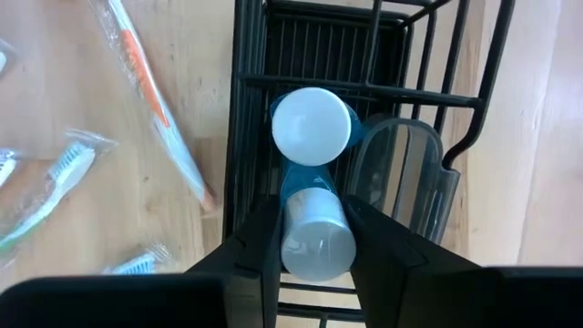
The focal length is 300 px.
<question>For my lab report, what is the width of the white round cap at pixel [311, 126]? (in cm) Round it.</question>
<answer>About 2 centimeters</answer>
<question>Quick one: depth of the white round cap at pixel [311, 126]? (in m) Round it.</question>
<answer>About 0.08 meters</answer>
